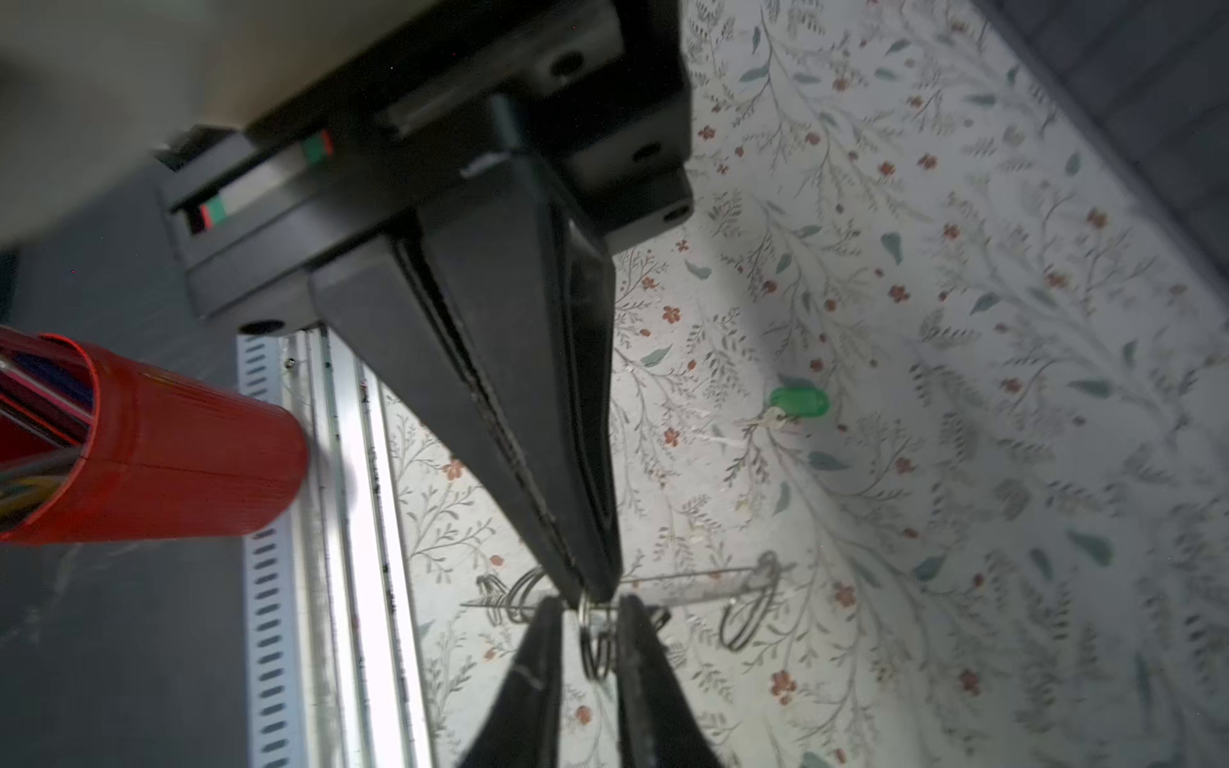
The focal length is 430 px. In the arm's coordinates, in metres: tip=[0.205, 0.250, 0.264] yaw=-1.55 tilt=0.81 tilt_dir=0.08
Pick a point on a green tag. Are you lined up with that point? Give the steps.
Green tag: pixel (797, 400)
Going straight down, the gripper lands at: (587, 619)
Error right in the image ≈ 0.162 m
Error up in the image ≈ 0.117 m
Image right, in the arm's axes = (cos(yaw), sin(yaw)) = (cos(-1.55), sin(-1.55)) = (0.021, -1.000)
Image up, in the arm's axes = (-sin(yaw), cos(yaw)) = (1.000, 0.021)
Move = error right * image right + error up * image up = 0.162 * (0.021, -1.000) + 0.117 * (1.000, 0.021) = (0.120, -0.160) m
Target = tip + move = (0.205, 0.250) + (0.120, -0.160) = (0.325, 0.090) m
Distance to move = sqrt(0.120^2 + (-0.160)^2) = 0.200 m
Lined up (within 0.02 m)? 0.200 >= 0.02, so no
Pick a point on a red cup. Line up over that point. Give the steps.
Red cup: pixel (146, 452)
Going straight down, the gripper lands at: (587, 619)
Error right in the image ≈ -0.264 m
Error up in the image ≈ 0.059 m
Image right, in the arm's axes = (cos(yaw), sin(yaw)) = (cos(-1.55), sin(-1.55)) = (0.021, -1.000)
Image up, in the arm's axes = (-sin(yaw), cos(yaw)) = (1.000, 0.021)
Move = error right * image right + error up * image up = -0.264 * (0.021, -1.000) + 0.059 * (1.000, 0.021) = (0.053, 0.265) m
Target = tip + move = (0.205, 0.250) + (0.053, 0.265) = (0.258, 0.515) m
Distance to move = sqrt(0.053^2 + 0.265^2) = 0.270 m
Lined up already (within 0.02 m)? 0.270 >= 0.02, so no
